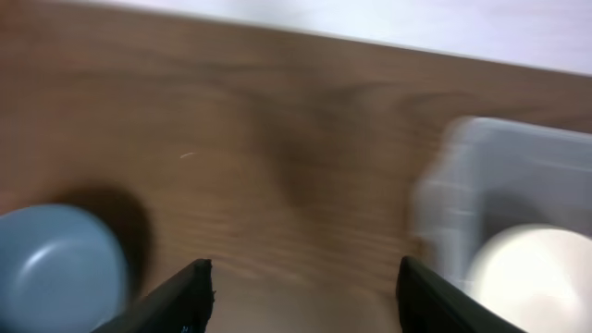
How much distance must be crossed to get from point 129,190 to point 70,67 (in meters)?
0.215

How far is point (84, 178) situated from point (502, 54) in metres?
0.590

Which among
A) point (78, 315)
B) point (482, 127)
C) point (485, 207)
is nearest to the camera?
point (482, 127)

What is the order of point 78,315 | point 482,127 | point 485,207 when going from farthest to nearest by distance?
1. point 485,207
2. point 78,315
3. point 482,127

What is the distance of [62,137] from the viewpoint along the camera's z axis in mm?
387

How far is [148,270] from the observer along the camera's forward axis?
33.5 centimetres

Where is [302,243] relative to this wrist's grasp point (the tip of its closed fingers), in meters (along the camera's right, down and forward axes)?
(0.005, 0.055, 0.253)

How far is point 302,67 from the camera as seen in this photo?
0.432 metres

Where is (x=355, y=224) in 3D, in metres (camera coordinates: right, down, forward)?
(0.067, 0.068, 0.357)

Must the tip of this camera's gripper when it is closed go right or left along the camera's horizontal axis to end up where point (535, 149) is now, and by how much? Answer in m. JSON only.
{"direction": "right", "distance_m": 0.210}

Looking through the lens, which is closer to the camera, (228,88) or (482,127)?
(482,127)

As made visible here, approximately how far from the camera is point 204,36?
0.446 metres

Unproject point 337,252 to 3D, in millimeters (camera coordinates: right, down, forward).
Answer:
(44, 99, 346)

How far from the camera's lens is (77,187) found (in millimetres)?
365

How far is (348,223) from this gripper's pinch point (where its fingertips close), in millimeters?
271

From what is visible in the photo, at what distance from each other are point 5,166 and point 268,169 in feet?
1.078

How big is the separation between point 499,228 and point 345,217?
0.604 feet

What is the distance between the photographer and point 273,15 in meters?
0.443

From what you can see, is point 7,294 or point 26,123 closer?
point 7,294

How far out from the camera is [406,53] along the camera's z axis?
44.4 centimetres

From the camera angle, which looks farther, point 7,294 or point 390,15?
point 390,15

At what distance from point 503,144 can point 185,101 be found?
373 millimetres

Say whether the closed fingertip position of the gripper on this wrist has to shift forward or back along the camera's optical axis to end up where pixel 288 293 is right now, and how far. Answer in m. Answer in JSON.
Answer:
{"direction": "forward", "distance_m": 0.235}

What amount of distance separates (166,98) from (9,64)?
0.765 ft

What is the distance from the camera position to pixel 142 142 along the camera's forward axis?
387mm

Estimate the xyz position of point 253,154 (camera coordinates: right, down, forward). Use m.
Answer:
(-0.058, -0.016, 0.385)

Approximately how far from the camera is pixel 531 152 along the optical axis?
267 mm
